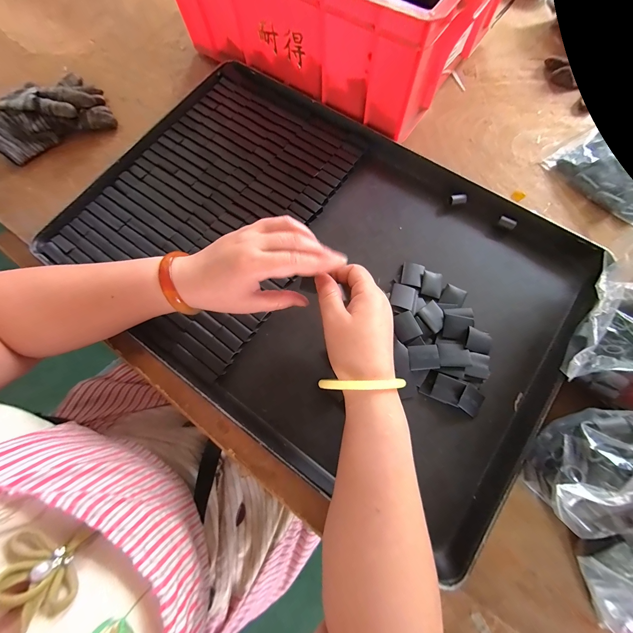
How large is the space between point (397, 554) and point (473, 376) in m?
0.18

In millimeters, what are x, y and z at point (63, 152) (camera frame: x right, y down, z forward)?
(-378, -245, 417)

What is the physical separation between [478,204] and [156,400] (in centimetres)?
51.1

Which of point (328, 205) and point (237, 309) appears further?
point (328, 205)

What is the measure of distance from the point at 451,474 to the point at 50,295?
0.42 m

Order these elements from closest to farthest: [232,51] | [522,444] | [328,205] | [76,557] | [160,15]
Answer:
[76,557]
[522,444]
[328,205]
[232,51]
[160,15]

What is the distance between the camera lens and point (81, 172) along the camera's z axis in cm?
41.2

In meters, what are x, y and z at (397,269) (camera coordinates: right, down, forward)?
(0.100, -0.059, 0.346)

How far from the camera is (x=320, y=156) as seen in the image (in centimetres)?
38.0

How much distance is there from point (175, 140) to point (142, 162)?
0.184 feet

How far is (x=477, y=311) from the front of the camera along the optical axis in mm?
331

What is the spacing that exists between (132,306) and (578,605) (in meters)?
0.49

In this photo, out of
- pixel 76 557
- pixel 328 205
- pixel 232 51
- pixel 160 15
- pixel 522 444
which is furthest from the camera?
pixel 160 15

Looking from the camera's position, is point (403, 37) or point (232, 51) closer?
point (403, 37)

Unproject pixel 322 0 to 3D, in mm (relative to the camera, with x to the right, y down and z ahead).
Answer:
(7, -338, 299)

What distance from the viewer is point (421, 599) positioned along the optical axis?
190 millimetres

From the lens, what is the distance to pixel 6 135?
390 millimetres

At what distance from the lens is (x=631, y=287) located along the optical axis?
28.3 cm

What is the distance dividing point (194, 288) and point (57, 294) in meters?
0.13

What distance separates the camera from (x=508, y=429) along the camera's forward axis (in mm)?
290

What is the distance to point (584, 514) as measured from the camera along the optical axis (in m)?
0.21

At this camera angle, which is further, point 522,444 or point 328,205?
point 328,205

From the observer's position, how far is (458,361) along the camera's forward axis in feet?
0.97
